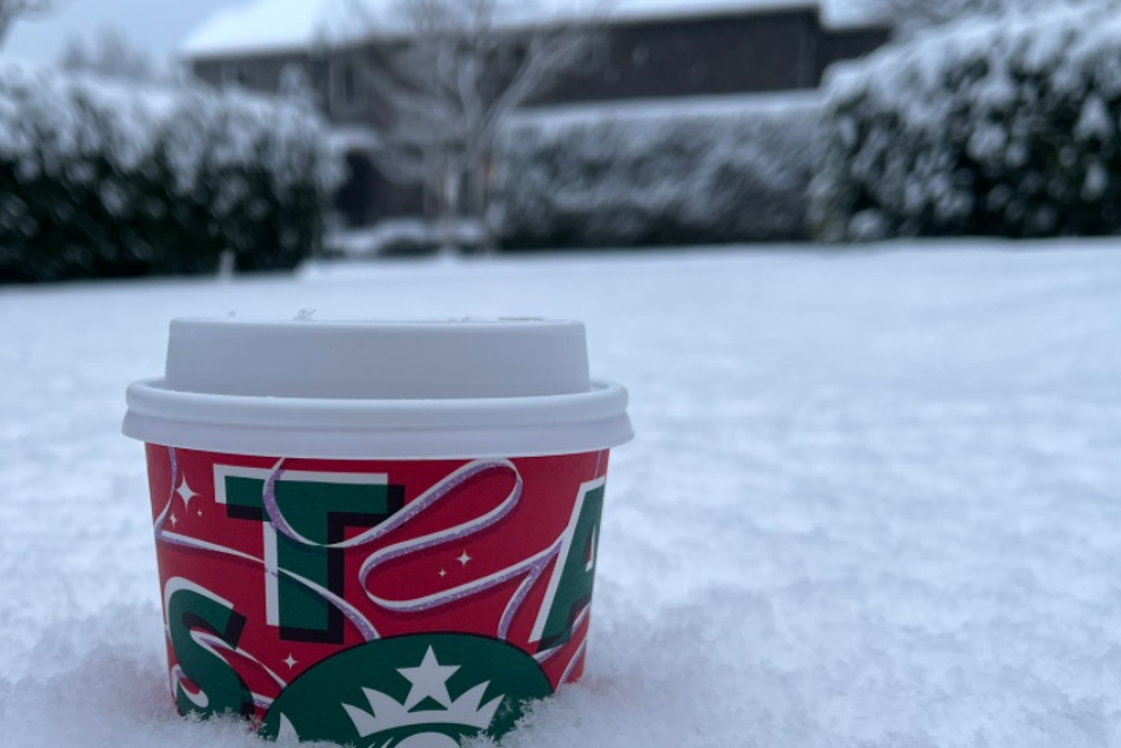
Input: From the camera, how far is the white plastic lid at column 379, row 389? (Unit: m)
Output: 0.245m.
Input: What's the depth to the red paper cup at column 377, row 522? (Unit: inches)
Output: 9.7in.
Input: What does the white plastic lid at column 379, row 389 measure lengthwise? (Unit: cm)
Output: 9.0cm.
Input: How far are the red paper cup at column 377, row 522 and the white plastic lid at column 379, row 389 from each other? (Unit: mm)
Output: 24mm.
